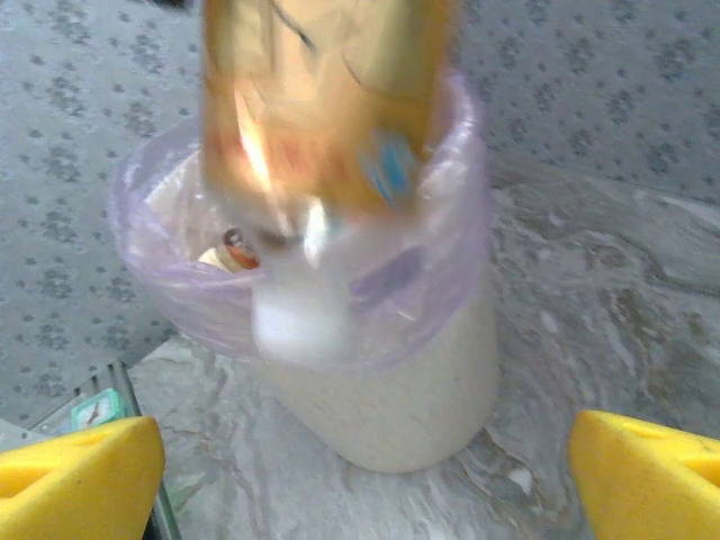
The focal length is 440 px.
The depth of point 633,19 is 498mm.
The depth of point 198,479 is 506mm.
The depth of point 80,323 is 669mm.
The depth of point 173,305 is 248mm.
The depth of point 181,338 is 705mm.
